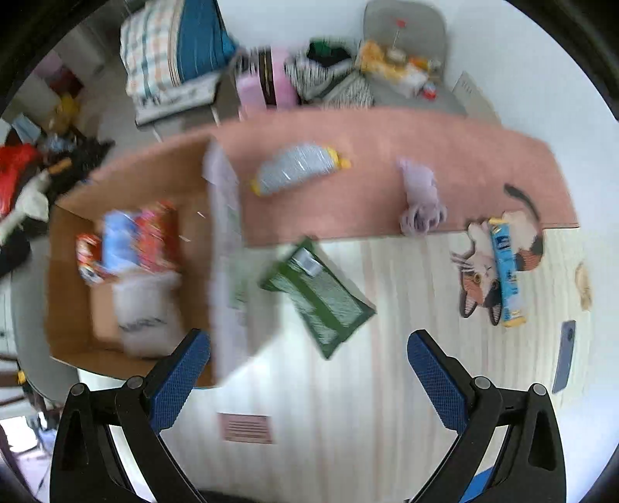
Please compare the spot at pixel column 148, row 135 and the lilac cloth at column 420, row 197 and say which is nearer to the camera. lilac cloth at column 420, row 197
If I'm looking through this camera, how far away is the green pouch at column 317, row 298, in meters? 0.270
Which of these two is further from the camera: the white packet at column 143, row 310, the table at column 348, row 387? table
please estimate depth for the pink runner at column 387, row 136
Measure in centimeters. 33.4
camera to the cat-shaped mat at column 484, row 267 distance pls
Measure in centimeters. 29.6
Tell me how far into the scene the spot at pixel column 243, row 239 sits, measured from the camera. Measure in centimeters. 30.9
